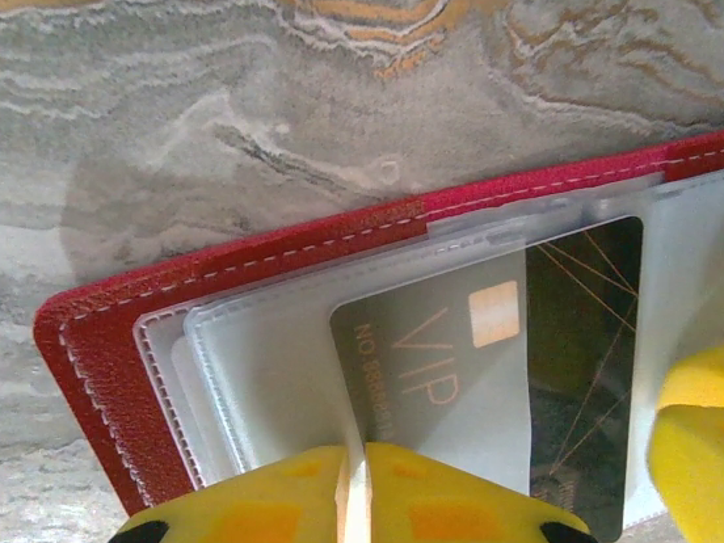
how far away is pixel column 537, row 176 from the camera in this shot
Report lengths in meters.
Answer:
0.084 m
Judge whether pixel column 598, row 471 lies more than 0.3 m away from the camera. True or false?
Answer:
false
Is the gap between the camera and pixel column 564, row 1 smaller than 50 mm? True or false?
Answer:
false
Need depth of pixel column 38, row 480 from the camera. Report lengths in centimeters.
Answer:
8.4 cm
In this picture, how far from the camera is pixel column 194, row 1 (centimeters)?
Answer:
6.1 cm
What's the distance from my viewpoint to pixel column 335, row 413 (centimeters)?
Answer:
8.5 cm
